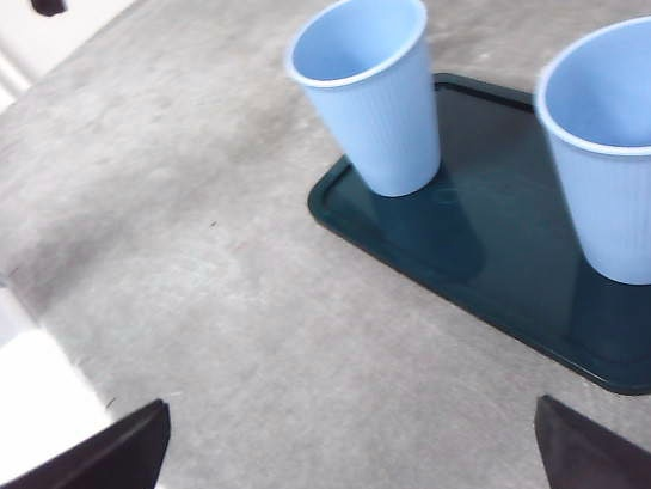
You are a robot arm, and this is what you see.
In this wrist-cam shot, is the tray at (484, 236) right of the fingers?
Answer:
yes
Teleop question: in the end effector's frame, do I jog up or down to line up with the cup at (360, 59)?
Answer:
up
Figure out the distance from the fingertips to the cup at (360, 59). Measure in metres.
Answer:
0.29
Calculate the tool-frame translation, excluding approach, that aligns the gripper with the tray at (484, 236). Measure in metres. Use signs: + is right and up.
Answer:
(0.08, -0.02)
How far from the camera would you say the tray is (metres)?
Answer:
0.34
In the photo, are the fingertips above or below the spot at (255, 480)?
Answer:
above
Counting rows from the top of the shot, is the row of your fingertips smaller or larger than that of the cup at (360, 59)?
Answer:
larger
